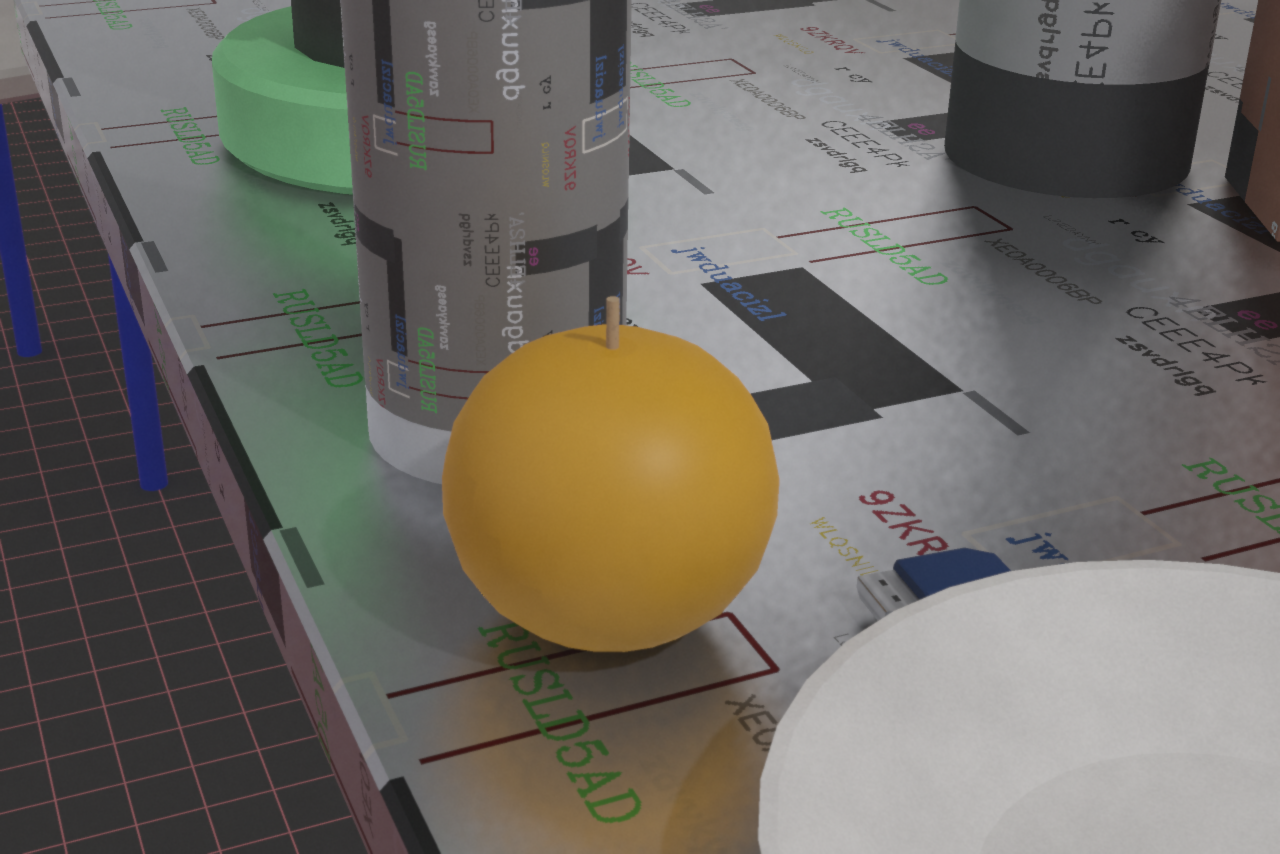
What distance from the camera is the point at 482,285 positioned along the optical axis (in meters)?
0.384

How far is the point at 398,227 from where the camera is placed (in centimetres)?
38.4

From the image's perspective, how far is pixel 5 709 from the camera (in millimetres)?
1460

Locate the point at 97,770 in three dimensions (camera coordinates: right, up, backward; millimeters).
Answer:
(-439, -278, -1393)

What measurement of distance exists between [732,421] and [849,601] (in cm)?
6.3

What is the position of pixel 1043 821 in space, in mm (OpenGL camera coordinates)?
(71, -70, -304)

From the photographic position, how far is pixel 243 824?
4.396ft

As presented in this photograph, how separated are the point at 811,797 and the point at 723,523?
6.0 cm

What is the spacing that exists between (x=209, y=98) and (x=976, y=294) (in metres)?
0.320

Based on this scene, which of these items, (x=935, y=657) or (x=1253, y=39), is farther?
(x=1253, y=39)

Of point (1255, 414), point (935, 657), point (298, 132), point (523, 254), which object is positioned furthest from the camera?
point (298, 132)

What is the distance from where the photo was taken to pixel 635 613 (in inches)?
12.82

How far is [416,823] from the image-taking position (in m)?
0.307

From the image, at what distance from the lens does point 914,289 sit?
0.518m

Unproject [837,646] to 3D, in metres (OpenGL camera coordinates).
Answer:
(0.041, -0.045, -0.356)

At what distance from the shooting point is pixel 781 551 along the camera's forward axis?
38.8 cm

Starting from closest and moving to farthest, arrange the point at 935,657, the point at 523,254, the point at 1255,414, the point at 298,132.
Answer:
1. the point at 935,657
2. the point at 523,254
3. the point at 1255,414
4. the point at 298,132

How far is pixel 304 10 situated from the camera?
1.937ft

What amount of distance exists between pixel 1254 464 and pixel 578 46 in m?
0.198

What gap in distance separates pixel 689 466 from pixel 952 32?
1.652 feet

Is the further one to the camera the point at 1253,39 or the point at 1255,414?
the point at 1253,39

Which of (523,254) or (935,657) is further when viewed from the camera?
(523,254)

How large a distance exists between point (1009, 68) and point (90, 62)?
14.69 inches
